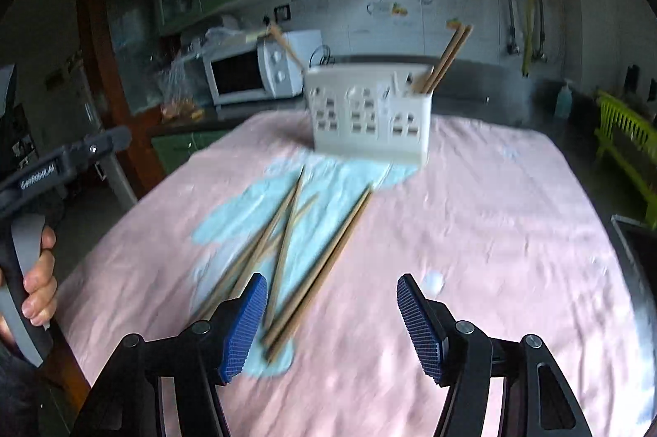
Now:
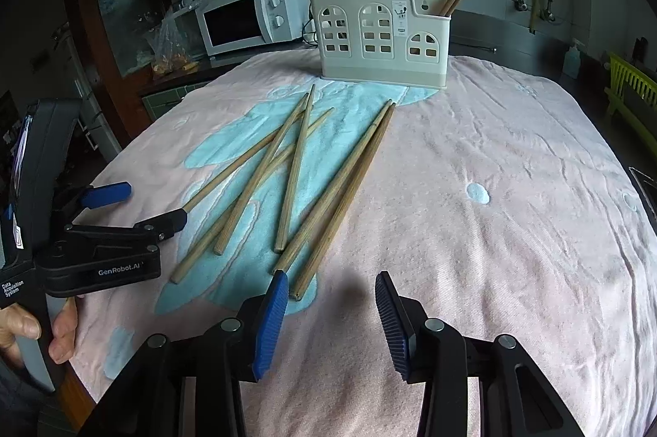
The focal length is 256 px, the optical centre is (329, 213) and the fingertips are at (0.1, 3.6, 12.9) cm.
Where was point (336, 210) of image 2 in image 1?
[307, 295]
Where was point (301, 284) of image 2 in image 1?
[277, 350]
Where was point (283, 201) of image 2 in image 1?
[271, 288]
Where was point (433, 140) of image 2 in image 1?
[403, 228]
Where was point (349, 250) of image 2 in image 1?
[318, 331]
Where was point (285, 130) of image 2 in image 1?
[277, 220]
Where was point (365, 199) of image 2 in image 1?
[335, 288]
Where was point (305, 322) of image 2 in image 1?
[283, 382]
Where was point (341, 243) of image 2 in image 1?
[312, 325]
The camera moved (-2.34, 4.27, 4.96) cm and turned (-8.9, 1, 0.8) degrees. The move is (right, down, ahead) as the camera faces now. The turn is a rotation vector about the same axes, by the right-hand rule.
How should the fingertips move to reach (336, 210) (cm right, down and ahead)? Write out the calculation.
Match in image 1: (307, 295)
Lens distortion: too large to triangulate
Depth ≈ 17.5 cm
Right of the camera = (x - centre x) * depth / focal length = (336 - 329) * 17.5 / 256 = 0.5 cm
Down from the camera = (y - centre y) * depth / focal length = (210 - 213) * 17.5 / 256 = -0.2 cm
Offset = (right, down, depth) - fingertips = (0.5, -0.2, 17.5) - (0.1, 3.6, 12.9) = (0.4, -3.8, 4.6) cm
Would the fingertips close on that exact spot? no
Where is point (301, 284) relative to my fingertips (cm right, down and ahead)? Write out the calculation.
Match in image 1: (277, 350)
Lens distortion: too large to triangulate
Depth ≈ 14.1 cm
Right of the camera = (x - centre x) * depth / focal length = (301 - 329) * 14.1 / 256 = -1.5 cm
Down from the camera = (y - centre y) * depth / focal length = (284 - 213) * 14.1 / 256 = 3.9 cm
Offset = (right, down, depth) - fingertips = (-1.5, 3.9, 14.1) - (0.1, 3.6, 12.9) = (-1.6, 0.3, 1.2) cm
Would the fingertips close on that exact spot? maybe
